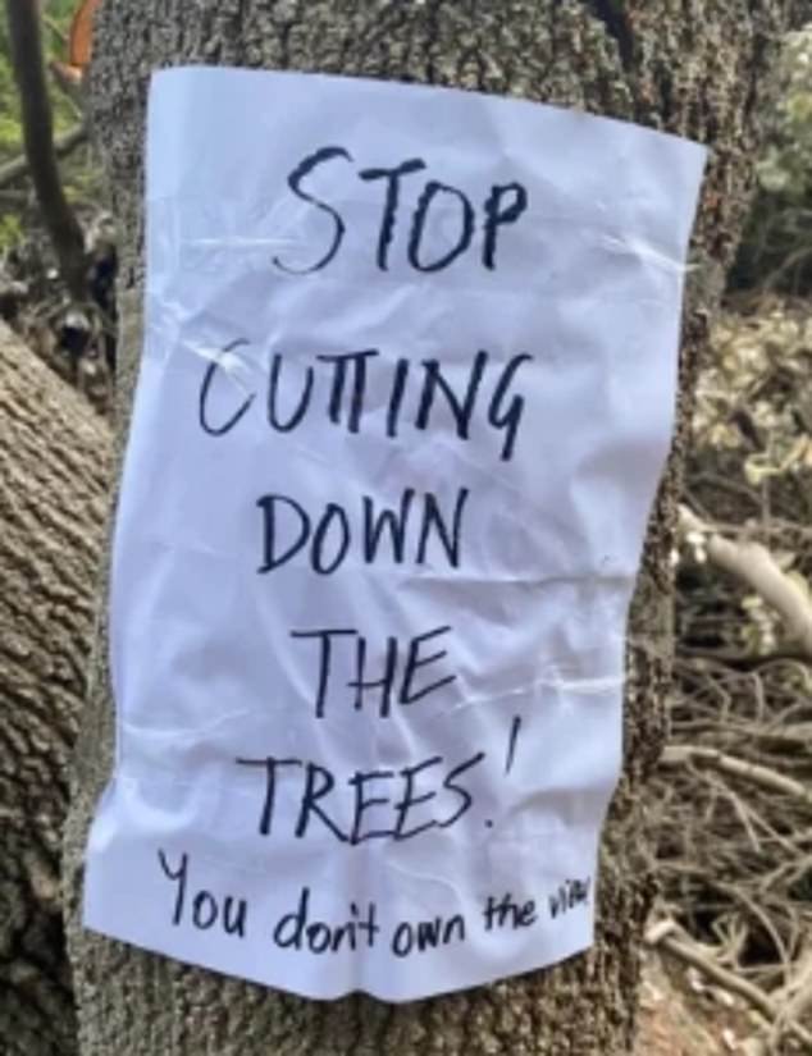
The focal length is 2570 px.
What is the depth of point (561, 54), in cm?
82.2
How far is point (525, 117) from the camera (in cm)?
80.3
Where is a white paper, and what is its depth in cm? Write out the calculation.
Location: (405, 593)
Endpoints: (328, 996), (430, 94)
Apparent size = √((430 − 328)² + (996 − 94)²) = 908 px
Physical size ≈ 29.2 cm
Distance from the camera = focal length × physical size ÷ apparent size = 2570 × 29.2 ÷ 908 = 82.6 cm
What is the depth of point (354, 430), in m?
0.811
